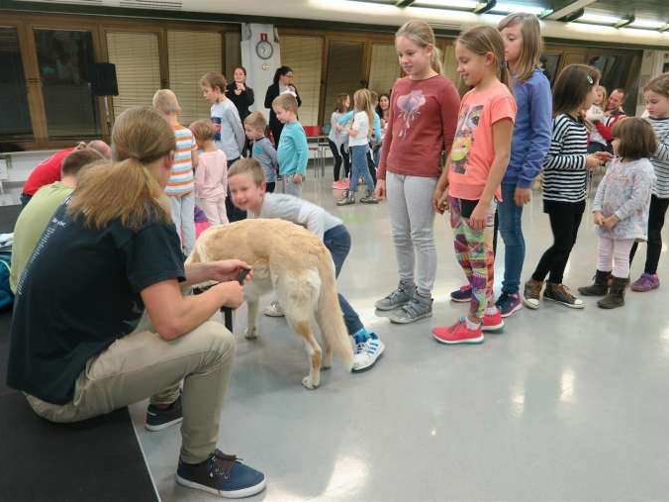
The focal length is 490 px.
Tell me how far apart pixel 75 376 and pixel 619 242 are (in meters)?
3.42

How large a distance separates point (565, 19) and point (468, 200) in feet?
36.2

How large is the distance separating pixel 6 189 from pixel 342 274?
675 centimetres

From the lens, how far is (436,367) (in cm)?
263

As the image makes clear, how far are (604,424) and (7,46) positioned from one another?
9.65m

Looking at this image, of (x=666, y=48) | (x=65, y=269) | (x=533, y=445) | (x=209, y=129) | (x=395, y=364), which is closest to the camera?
(x=65, y=269)

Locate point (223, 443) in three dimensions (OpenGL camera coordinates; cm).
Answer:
(-47, -80, -203)

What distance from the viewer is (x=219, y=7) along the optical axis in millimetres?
8503

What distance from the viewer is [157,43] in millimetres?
8905

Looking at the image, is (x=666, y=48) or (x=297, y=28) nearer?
(x=297, y=28)

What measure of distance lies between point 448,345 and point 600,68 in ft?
46.1

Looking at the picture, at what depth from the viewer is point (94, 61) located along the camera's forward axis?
8.54 metres

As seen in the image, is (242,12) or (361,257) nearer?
(361,257)

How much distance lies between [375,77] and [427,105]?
29.1 feet

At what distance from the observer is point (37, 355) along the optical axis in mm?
1462

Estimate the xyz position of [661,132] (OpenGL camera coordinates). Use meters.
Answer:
(2.34, 0.85, -3.51)

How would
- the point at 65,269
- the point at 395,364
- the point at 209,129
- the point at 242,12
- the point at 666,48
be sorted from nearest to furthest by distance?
the point at 65,269 < the point at 395,364 < the point at 209,129 < the point at 242,12 < the point at 666,48

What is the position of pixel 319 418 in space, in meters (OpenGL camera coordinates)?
(-0.07, -0.75, -2.19)

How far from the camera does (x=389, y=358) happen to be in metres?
2.72

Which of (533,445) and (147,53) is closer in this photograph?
(533,445)

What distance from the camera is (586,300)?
3526 mm

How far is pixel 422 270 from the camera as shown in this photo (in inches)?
122

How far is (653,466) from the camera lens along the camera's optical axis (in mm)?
1911
